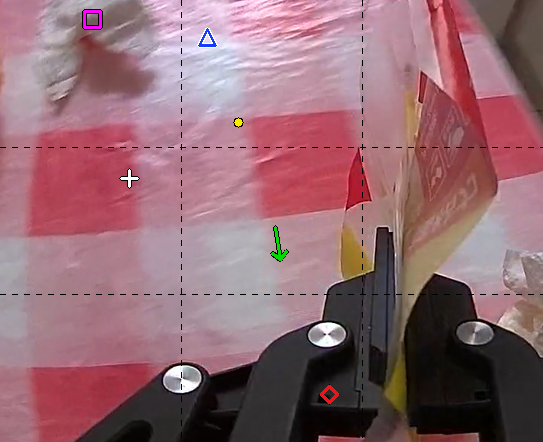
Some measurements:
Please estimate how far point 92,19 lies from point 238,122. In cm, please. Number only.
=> 10.0
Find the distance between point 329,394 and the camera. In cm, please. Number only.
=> 7.8
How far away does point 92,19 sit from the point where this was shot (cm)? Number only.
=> 22.2
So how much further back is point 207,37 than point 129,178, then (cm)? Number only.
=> 4.3
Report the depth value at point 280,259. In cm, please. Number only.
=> 19.6
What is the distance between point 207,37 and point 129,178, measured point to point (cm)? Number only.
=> 9.9
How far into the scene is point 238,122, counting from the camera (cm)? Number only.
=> 22.7
